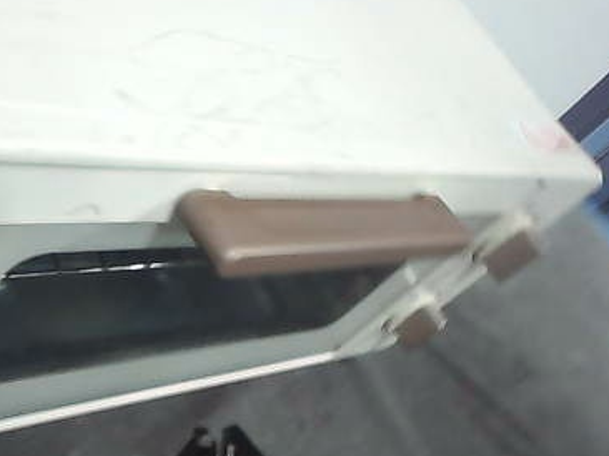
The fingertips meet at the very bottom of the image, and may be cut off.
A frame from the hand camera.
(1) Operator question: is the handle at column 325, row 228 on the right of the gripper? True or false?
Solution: true
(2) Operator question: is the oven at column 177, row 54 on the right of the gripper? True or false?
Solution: false
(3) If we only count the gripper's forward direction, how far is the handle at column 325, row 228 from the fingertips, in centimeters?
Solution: about 13.4 centimeters
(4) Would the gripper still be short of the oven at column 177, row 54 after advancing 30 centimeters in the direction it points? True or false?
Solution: false
